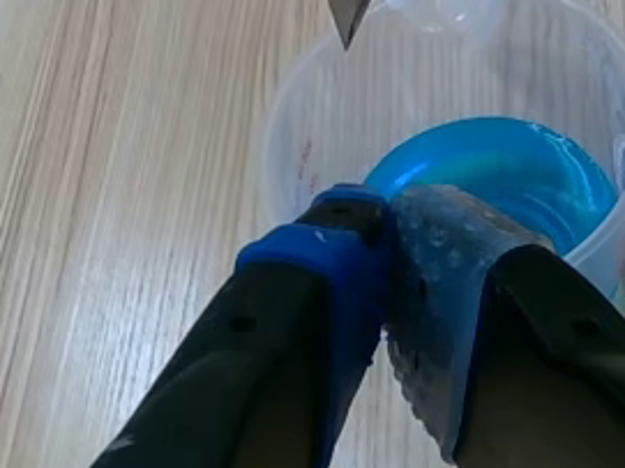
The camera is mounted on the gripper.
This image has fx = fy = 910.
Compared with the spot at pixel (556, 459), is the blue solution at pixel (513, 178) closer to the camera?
no
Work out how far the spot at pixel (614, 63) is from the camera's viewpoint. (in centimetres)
around 21.2 centimetres
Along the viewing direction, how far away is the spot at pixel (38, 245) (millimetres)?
around 345 millimetres
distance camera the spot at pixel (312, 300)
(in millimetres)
around 97 millimetres
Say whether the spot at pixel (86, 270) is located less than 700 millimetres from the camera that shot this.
yes
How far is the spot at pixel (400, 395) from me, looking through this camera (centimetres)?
around 27.4 centimetres
